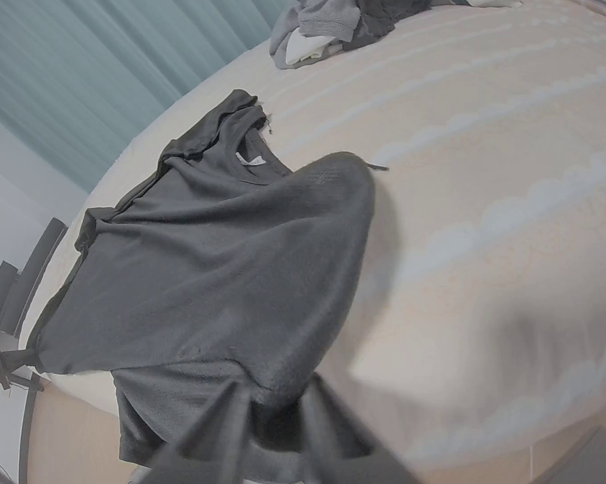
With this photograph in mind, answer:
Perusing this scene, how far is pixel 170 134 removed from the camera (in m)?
0.524

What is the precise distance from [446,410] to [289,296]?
0.303ft

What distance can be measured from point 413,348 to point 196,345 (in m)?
0.133

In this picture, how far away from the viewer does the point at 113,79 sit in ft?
3.736

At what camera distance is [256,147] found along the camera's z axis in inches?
8.85

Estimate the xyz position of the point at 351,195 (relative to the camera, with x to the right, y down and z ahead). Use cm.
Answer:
(2.9, -2.8, 14.0)

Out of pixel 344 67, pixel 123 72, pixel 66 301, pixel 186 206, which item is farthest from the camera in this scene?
pixel 123 72

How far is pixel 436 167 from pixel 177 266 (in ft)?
0.728

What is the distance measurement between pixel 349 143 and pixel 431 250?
0.105m

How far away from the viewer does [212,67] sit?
126.3cm

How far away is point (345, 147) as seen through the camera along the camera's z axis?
16.8 centimetres

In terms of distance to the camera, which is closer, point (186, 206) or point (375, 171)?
point (375, 171)

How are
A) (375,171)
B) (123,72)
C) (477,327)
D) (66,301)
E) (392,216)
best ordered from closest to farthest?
(477,327) → (392,216) → (375,171) → (66,301) → (123,72)

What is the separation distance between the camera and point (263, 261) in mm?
151

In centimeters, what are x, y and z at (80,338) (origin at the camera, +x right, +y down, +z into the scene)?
(-30.9, 13.6, 22.0)

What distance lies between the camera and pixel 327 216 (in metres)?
0.146

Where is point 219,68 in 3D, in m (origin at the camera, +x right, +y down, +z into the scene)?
(-0.521, -1.176, 1.283)

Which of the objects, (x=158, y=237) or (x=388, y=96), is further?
(x=158, y=237)

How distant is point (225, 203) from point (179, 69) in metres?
1.717

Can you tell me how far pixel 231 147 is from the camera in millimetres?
223

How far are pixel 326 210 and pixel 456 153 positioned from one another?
8.6 cm

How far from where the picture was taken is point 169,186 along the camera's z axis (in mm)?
289

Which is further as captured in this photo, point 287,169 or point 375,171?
point 287,169
